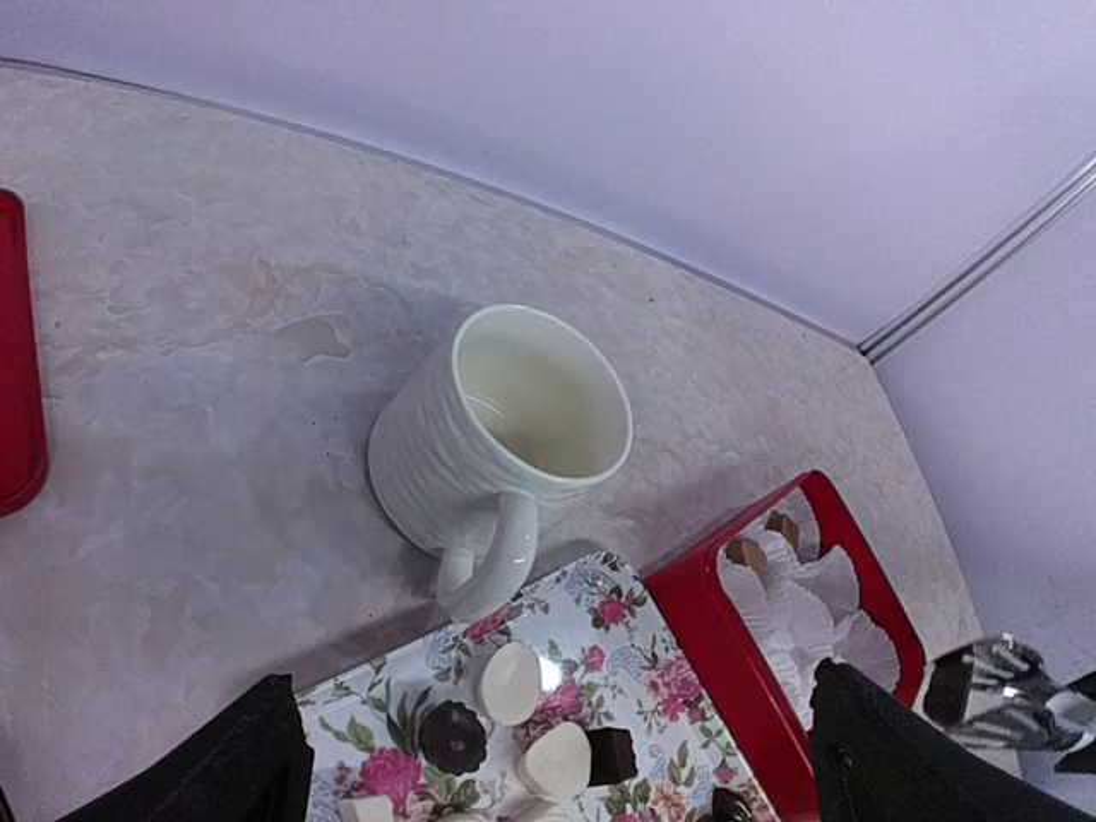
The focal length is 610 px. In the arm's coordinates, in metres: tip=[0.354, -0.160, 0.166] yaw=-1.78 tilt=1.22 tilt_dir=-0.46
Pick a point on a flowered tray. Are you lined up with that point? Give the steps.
Flowered tray: at (613, 668)
Spot straight below the gripper: (336, 765)
Offset right in the picture ≈ 0.135 m
Offset up in the picture ≈ 0.062 m
Picture right, in the arm's axes = (cos(yaw), sin(yaw)) = (cos(-1.78), sin(-1.78)) = (-0.208, -0.978)
Picture up, in the arm's axes = (-sin(yaw), cos(yaw)) = (0.978, -0.208)
Move = offset right × picture right + offset up × picture up = 0.135 × (-0.208, -0.978) + 0.062 × (0.978, -0.208) = (0.033, -0.145) m
New position = tip + move = (0.354, -0.160) + (0.033, -0.145) = (0.387, -0.305) m
Distance to move = √(0.033² + (-0.145)²) = 0.149 m
Lined up (within 0.02 m)? 0.149 ≥ 0.02, so no
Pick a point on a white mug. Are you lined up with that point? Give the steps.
White mug: at (511, 420)
Spot straight below the gripper: (336, 765)
Offset right in the picture ≈ 0.056 m
Offset up in the picture ≈ 0.171 m
Picture right, in the arm's axes = (cos(yaw), sin(yaw)) = (cos(-1.78), sin(-1.78)) = (-0.208, -0.978)
Picture up, in the arm's axes = (-sin(yaw), cos(yaw)) = (0.978, -0.208)
Move = offset right × picture right + offset up × picture up = 0.056 × (-0.208, -0.978) + 0.171 × (0.978, -0.208) = (0.156, -0.090) m
New position = tip + move = (0.354, -0.160) + (0.156, -0.090) = (0.510, -0.250) m
Distance to move = √(0.156² + (-0.090)²) = 0.180 m
Lined up (within 0.02 m)? 0.180 ≥ 0.02, so no
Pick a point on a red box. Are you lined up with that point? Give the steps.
Red box: at (721, 649)
Spot straight below the gripper: (336, 765)
Offset right in the picture ≈ 0.178 m
Offset up in the picture ≈ 0.066 m
Picture right, in the arm's axes = (cos(yaw), sin(yaw)) = (cos(-1.78), sin(-1.78)) = (-0.208, -0.978)
Picture up, in the arm's axes = (-sin(yaw), cos(yaw)) = (0.978, -0.208)
Move = offset right × picture right + offset up × picture up = 0.178 × (-0.208, -0.978) + 0.066 × (0.978, -0.208) = (0.028, -0.188) m
New position = tip + move = (0.354, -0.160) + (0.028, -0.188) = (0.382, -0.348) m
Distance to move = √(0.028² + (-0.188)²) = 0.190 m
Lined up (within 0.02 m)? 0.190 ≥ 0.02, so no
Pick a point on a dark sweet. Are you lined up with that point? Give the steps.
Dark sweet: at (451, 732)
Spot straight below the gripper: (336, 765)
Offset right in the picture ≈ 0.039 m
Offset up in the picture ≈ 0.019 m
Picture right, in the arm's axes = (cos(yaw), sin(yaw)) = (cos(-1.78), sin(-1.78)) = (-0.208, -0.978)
Picture up, in the arm's axes = (-sin(yaw), cos(yaw)) = (0.978, -0.208)
Move = offset right × picture right + offset up × picture up = 0.039 × (-0.208, -0.978) + 0.019 × (0.978, -0.208) = (0.010, -0.042) m
New position = tip + move = (0.354, -0.160) + (0.010, -0.042) = (0.364, -0.202) m
Distance to move = √(0.010² + (-0.042)²) = 0.043 m
Lined up (within 0.02 m)? 0.043 ≥ 0.02, so no
